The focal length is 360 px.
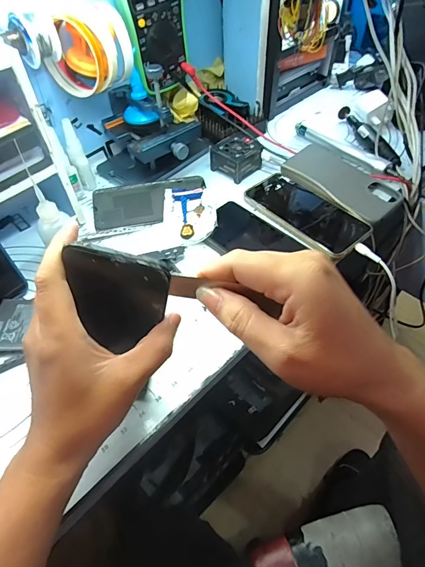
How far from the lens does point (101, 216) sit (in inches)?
18.92

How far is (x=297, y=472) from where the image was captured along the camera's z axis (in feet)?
3.055

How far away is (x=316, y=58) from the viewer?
2.158 ft

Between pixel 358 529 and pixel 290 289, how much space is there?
51.0 cm

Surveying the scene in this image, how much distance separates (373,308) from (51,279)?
59.4 cm

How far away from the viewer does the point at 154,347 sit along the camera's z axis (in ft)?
0.804

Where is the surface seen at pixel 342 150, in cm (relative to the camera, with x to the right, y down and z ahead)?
(19.8, -20.1, 54.4)

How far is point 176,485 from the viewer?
27.36 inches

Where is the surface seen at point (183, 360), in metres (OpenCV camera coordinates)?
(-0.029, 0.075, 0.352)

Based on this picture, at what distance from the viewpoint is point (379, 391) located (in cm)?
20.8

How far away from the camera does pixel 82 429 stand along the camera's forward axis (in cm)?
22.8

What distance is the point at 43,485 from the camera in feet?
0.742

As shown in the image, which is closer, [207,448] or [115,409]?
[115,409]

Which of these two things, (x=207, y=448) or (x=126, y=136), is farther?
(x=207, y=448)

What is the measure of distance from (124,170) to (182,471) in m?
0.574

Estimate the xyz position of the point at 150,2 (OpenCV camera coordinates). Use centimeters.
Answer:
(-7.7, -34.5, 44.1)

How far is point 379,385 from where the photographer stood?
20.8 cm

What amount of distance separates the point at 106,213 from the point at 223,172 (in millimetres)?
180

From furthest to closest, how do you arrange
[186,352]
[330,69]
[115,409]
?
1. [330,69]
2. [186,352]
3. [115,409]

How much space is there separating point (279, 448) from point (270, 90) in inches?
32.97

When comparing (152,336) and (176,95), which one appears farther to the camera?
(176,95)

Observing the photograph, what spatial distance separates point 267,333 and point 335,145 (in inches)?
17.79

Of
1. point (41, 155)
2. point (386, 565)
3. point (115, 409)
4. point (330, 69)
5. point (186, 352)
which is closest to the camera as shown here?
point (115, 409)
